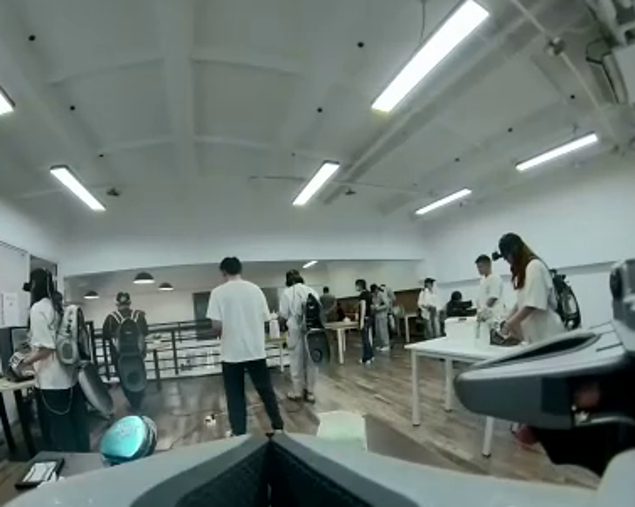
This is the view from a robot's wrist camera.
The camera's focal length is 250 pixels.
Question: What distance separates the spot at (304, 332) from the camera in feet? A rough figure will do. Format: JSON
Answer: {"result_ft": 10}

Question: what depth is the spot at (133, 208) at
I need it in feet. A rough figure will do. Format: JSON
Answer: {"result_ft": 14}

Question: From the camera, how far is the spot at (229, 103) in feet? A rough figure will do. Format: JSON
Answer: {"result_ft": 10}

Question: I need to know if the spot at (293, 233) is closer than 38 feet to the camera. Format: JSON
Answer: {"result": true}

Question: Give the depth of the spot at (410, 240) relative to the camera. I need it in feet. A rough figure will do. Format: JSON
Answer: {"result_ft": 21}

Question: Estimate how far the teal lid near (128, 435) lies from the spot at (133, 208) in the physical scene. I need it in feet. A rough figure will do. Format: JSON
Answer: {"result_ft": 17}

